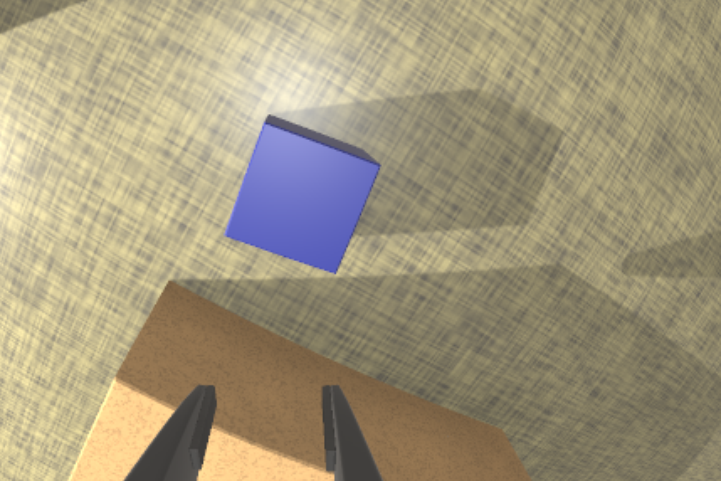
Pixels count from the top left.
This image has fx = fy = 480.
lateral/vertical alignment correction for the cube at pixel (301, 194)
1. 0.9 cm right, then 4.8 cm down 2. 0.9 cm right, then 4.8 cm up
2
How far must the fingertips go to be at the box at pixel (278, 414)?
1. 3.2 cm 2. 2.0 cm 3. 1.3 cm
1
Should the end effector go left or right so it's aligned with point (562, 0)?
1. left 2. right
2
